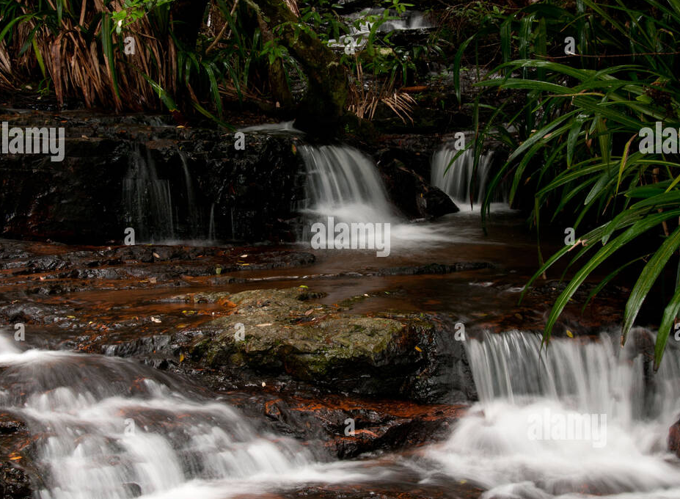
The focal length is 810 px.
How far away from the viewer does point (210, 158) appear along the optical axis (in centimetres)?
720

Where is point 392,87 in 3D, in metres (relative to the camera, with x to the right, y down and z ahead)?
(0.64, -1.95, 9.87)

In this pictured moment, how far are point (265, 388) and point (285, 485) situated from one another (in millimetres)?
713

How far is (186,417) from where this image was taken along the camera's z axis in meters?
3.70

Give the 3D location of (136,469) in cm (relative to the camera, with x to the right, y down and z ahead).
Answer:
(-85, 91, 336)

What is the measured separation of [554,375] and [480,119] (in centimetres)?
550

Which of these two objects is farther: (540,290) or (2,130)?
(2,130)

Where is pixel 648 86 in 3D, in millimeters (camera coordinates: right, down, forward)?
(1573, -831, 4145)

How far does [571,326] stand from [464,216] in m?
3.78

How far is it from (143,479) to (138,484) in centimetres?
4

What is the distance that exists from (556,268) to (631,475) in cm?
226

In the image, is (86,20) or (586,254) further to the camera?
(86,20)

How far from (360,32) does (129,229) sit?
4.13m

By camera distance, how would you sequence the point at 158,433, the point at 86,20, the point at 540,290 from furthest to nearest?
the point at 86,20 > the point at 540,290 > the point at 158,433

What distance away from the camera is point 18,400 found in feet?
11.9

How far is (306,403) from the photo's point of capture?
392cm

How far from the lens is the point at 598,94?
14.3 feet

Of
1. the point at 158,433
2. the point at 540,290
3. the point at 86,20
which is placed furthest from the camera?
the point at 86,20

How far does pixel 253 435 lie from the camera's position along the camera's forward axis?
3704mm

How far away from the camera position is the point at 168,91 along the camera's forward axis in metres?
8.22

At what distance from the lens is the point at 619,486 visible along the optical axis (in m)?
3.59

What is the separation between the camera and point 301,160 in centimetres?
768

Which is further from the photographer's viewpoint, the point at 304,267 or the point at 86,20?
the point at 86,20
